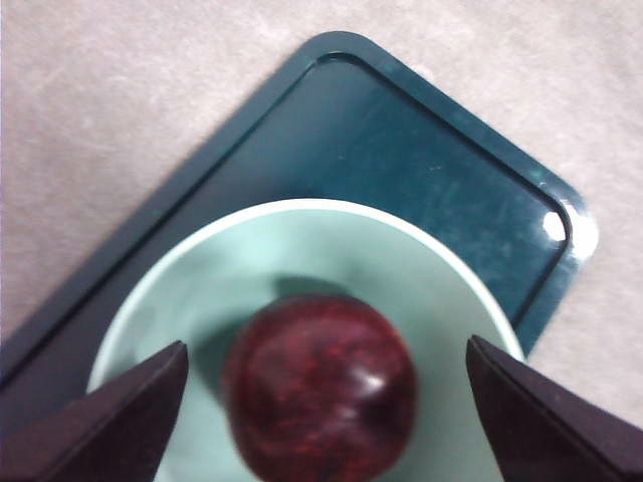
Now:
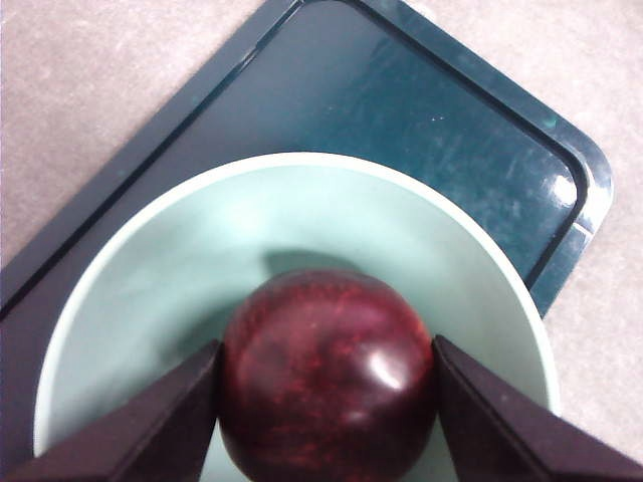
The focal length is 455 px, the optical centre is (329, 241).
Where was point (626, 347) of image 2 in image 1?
[608, 377]
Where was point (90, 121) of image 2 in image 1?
[127, 166]
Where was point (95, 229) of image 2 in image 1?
[130, 263]
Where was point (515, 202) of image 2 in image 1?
[506, 243]
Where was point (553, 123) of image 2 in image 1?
[538, 173]
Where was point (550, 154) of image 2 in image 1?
[536, 201]
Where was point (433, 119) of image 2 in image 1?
[431, 169]
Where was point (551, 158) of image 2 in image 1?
[537, 204]
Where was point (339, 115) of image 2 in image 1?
[348, 164]
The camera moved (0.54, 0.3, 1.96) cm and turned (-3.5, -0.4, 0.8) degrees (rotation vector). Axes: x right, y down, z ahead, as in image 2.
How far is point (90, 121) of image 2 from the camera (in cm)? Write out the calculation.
Match in image 1: (127, 166)
Lens distortion: small
With the camera's turn undone = (127, 166) rotated by (3.5, 0.4, -0.8) degrees = (127, 140)
Disparity in x = 127 - 90 = 37 px
Pixels from centre = 127 - 329 = -202 px
Depth = (focal length * move right - pixels from centre * move ahead) / disparity = (455 * 0.54 - (-202) * 1.96) / 37 = (245.7 - (-395.92)) / 37 = 641.62 / 37 = 17.3 cm
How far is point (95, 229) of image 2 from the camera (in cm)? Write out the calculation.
Match in image 1: (130, 263)
Lens distortion: small
With the camera's turn undone = (130, 263) rotated by (3.5, 0.4, -0.8) degrees = (134, 238)
Disparity in x = 134 - 95 = 39 px
Pixels from centre = 134 - 329 = -195 px
Depth = (focal length * move right - pixels from centre * move ahead) / disparity = (455 * 0.54 - (-195) * 1.96) / 39 = (245.7 - (-382.2)) / 39 = 627.9 / 39 = 16.1 cm
